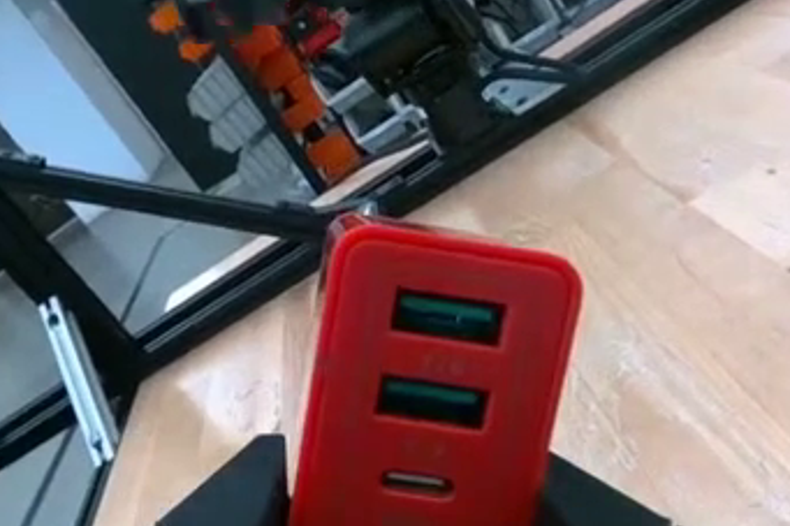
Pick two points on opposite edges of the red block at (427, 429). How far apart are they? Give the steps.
True span ≈ 2.7 cm
Opposite edges: (304, 412), (550, 447)
Span in pixels = √((550 - 304)² + (447 - 412)²) = 248 px
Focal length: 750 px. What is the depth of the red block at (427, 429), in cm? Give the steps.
Distance from the camera = focal length · true span / span in pixels = 750 · 2.7 / 248 = 8.2 cm
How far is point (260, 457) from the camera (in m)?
0.095
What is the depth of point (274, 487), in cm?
8.6
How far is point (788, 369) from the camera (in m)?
0.274
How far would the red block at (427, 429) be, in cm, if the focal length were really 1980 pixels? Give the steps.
Distance from the camera = focal length · true span / span in pixels = 1980 · 2.7 / 248 = 21.6 cm
